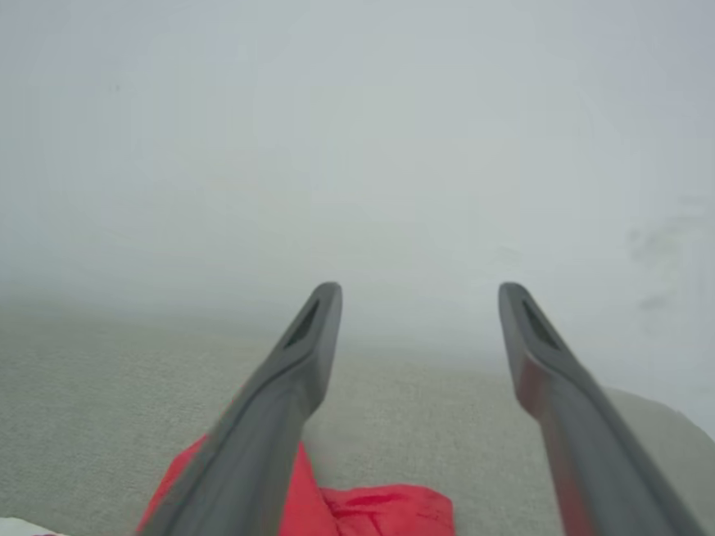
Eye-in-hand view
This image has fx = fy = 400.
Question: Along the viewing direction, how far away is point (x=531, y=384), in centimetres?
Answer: Roughly 7.9 cm.

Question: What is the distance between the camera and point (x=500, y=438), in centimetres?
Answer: Looks like 32.6 cm.

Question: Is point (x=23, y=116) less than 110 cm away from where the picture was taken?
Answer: yes

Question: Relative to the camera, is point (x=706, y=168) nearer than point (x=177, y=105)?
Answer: yes

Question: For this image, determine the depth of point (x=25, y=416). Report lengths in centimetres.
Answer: I'd say 35.6 cm.

